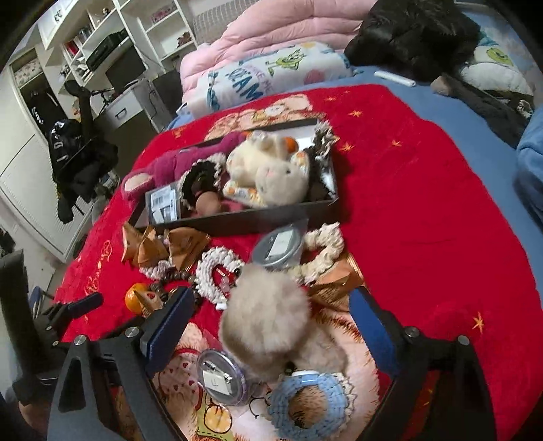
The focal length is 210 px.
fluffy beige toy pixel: (267, 322)
